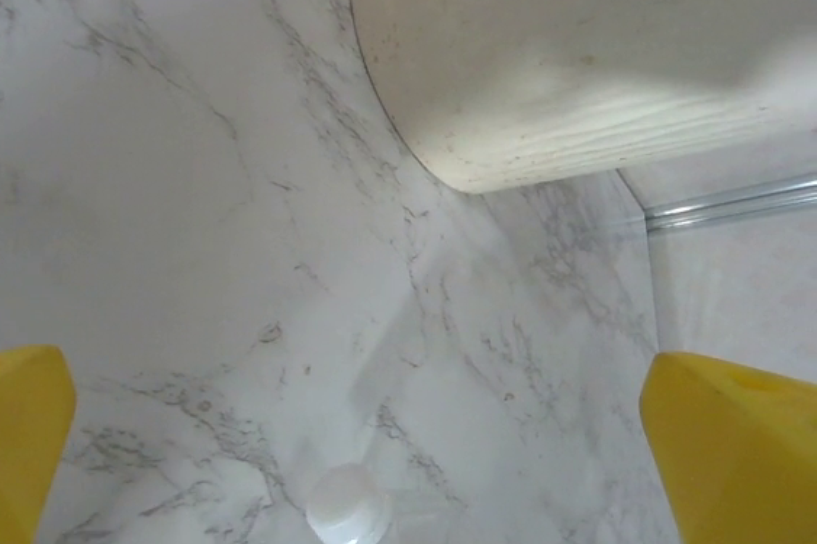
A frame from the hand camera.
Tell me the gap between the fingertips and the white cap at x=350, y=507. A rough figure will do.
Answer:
About 14 cm.
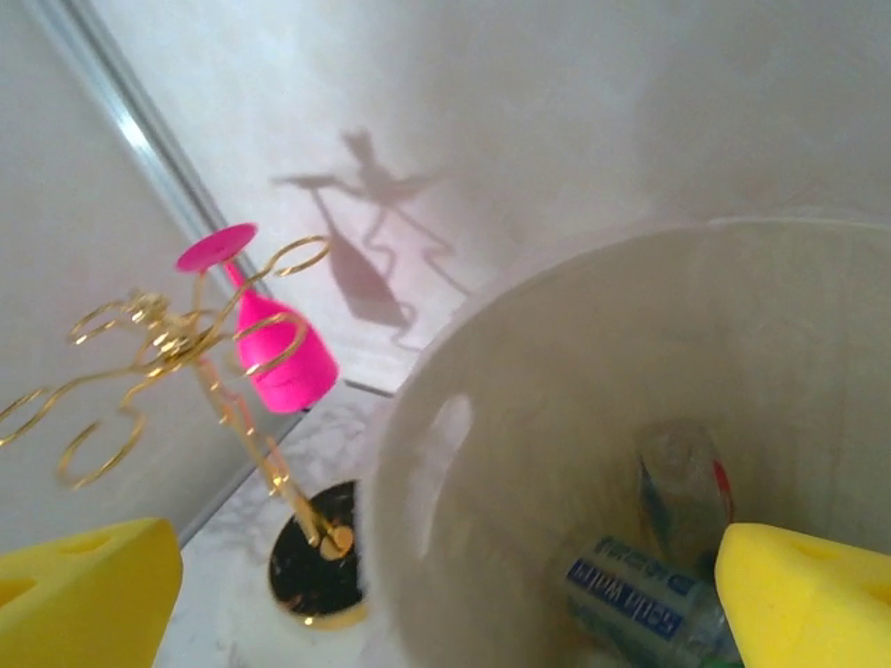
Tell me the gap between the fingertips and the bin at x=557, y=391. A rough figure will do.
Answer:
About 23 cm.
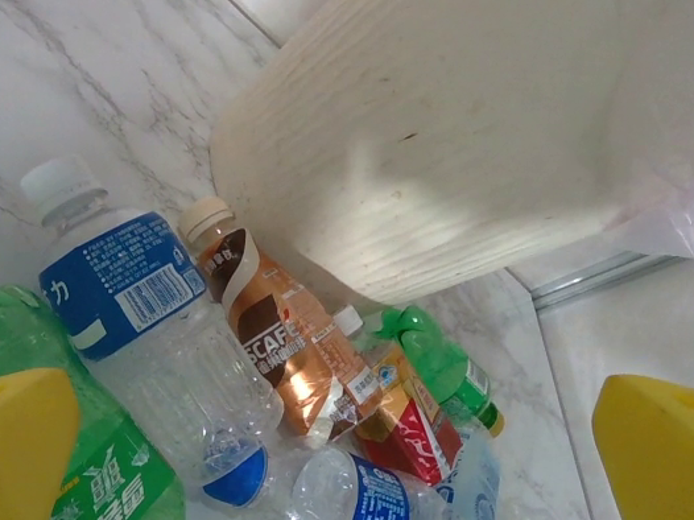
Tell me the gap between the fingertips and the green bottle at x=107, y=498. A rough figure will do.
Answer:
About 12 cm.
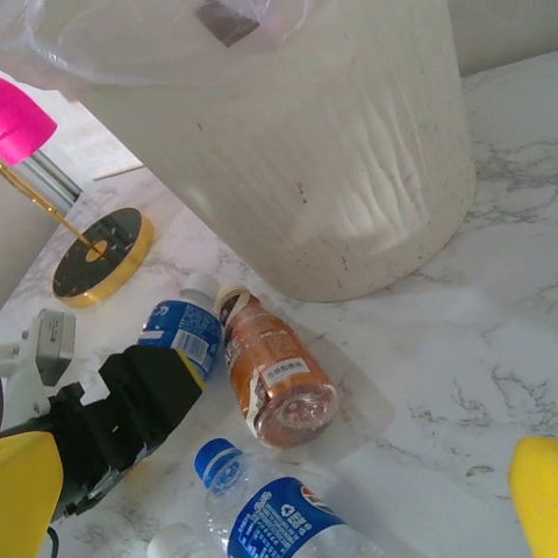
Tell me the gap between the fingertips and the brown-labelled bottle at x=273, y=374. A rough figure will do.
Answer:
About 19 cm.
